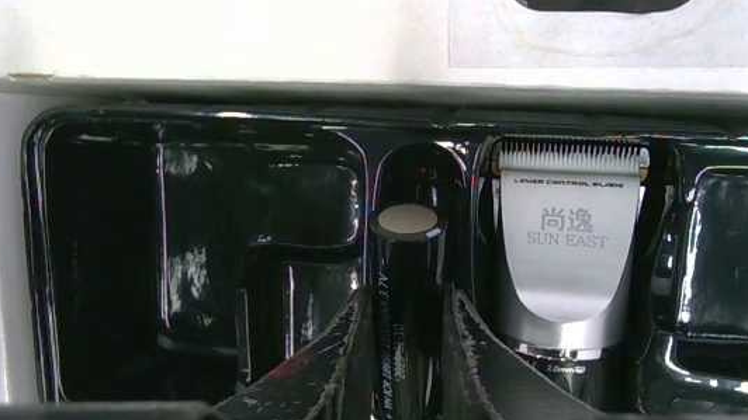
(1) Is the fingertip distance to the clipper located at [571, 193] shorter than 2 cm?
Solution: no
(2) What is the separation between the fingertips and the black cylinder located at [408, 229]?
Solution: 2.7 cm
